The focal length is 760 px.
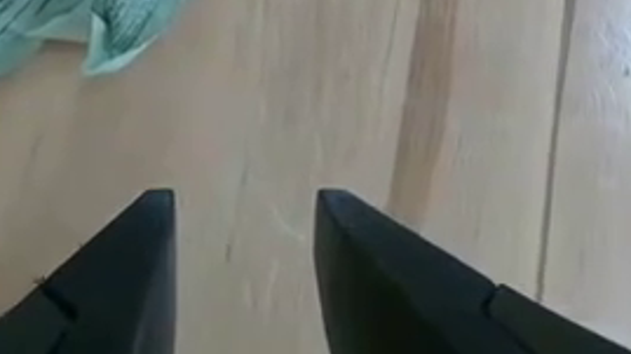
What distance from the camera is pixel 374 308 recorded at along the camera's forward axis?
8.4 cm

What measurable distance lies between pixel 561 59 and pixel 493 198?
4.5 cm

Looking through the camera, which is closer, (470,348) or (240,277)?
(470,348)

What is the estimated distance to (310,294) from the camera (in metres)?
0.17

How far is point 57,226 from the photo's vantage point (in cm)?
14.4

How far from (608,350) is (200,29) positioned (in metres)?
0.12

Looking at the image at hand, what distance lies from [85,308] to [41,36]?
8.7cm

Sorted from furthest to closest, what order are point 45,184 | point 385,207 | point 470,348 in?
1. point 385,207
2. point 45,184
3. point 470,348

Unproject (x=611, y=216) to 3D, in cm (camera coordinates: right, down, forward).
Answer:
(7.4, 0.9, 21.1)

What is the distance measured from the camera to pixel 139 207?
9.9cm

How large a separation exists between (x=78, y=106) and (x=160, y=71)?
0.064 feet

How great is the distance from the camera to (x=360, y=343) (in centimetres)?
9.0

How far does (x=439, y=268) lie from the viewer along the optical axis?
8.3 cm

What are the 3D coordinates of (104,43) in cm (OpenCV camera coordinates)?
(-4.0, -2.5, 13.9)

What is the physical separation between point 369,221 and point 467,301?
2.3 centimetres

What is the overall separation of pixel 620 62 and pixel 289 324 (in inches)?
4.73

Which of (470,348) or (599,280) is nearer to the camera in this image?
(470,348)

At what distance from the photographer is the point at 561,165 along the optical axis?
0.674 ft

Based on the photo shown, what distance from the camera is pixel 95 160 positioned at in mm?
149

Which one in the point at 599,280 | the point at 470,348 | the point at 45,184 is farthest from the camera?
the point at 599,280

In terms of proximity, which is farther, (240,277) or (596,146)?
(596,146)

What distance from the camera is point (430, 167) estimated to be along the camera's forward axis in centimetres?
18.7

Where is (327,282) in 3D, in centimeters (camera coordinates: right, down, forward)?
(0.1, 1.3, 10.0)
